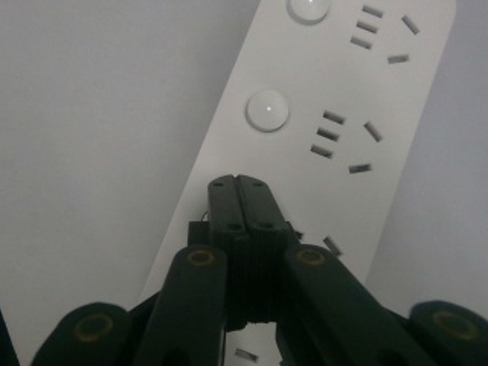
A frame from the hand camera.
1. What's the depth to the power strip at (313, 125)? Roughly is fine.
11 centimetres
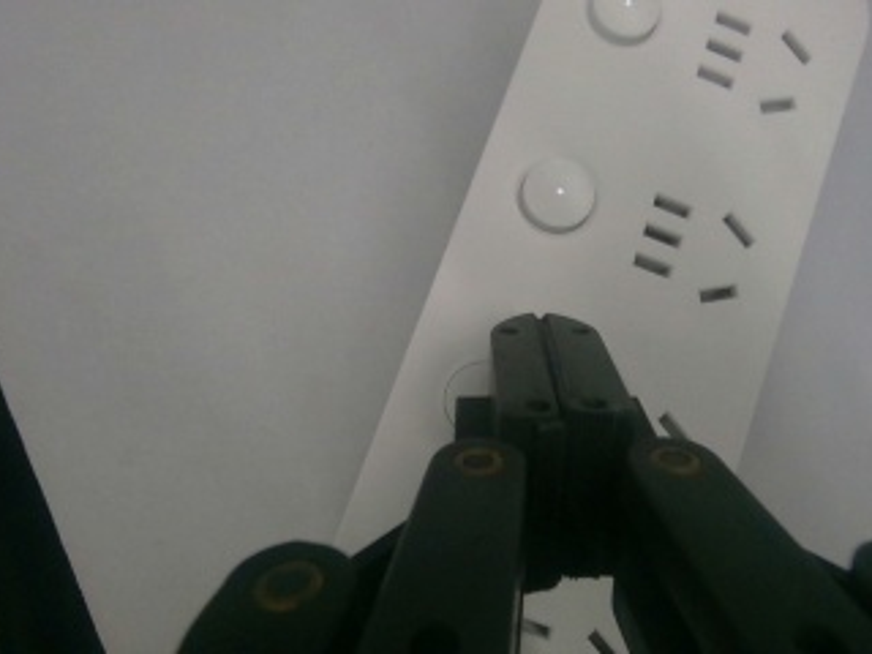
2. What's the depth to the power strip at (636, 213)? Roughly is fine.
12 centimetres
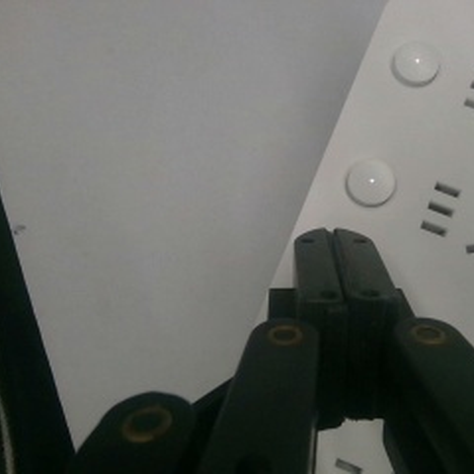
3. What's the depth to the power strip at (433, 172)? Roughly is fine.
13 centimetres
